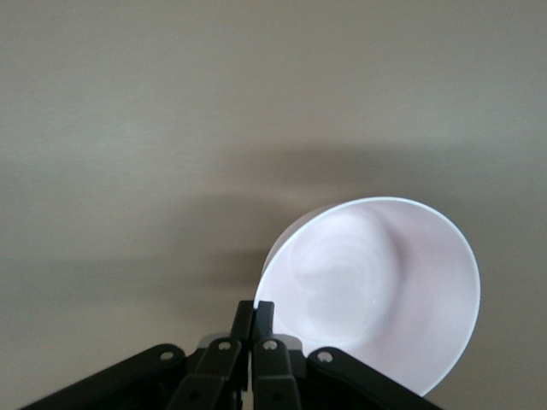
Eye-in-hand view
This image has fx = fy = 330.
Measured from the camera, the farther of pixel [402, 138] and pixel [461, 334] is pixel [402, 138].
From where the picture was taken, pixel [347, 140] is about 25.4 centimetres away.
The vector from pixel [402, 138] to the pink bowl located at [376, 290] has a length of 12.0 centimetres.
